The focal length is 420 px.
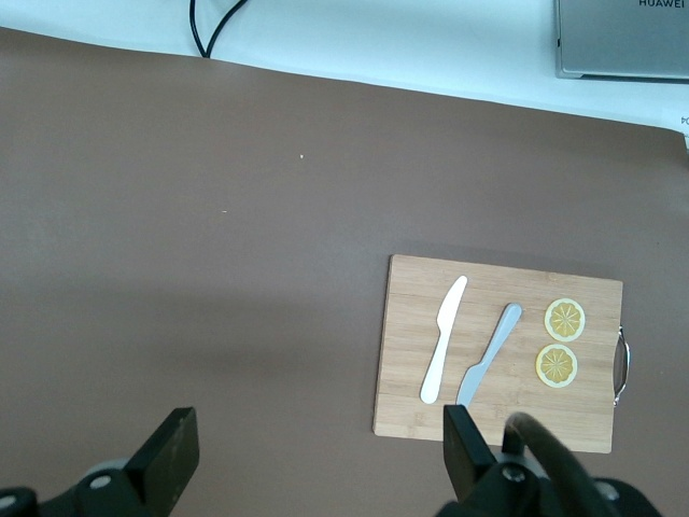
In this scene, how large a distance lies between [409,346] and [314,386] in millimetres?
135

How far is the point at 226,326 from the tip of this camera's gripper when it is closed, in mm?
406

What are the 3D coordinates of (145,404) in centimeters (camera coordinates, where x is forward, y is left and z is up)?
(52.9, 25.7, -18.4)

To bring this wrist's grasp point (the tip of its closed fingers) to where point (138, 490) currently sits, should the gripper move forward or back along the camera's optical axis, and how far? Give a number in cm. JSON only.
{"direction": "back", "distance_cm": 5.4}

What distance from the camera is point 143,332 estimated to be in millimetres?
533

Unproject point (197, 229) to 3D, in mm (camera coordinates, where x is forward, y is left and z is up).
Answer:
(545, 196, 40)

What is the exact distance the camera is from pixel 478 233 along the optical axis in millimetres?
576

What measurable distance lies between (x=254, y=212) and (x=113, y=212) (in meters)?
0.182

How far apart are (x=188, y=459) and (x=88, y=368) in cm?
47.7

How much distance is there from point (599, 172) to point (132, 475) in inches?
26.25

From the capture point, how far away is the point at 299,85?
1.861ft

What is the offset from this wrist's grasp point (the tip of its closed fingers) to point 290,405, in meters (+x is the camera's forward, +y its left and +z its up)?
(0.380, 0.064, -0.130)

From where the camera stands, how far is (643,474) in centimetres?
57.7

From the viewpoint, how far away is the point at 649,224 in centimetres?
59.7

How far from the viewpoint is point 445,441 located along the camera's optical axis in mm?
150

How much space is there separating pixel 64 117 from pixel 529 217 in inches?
25.18

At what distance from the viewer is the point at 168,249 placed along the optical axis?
541mm

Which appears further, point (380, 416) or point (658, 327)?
point (658, 327)

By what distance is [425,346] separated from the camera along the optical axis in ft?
1.810

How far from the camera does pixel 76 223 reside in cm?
53.3

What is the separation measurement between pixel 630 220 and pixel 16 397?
85.7 cm

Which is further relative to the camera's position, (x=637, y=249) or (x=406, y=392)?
(x=637, y=249)

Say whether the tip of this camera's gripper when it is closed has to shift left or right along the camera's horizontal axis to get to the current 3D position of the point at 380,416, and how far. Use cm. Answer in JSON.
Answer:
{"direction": "right", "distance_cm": 5.4}

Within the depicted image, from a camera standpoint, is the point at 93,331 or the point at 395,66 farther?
the point at 395,66

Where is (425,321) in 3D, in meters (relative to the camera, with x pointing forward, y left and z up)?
(0.553, -0.104, -0.081)
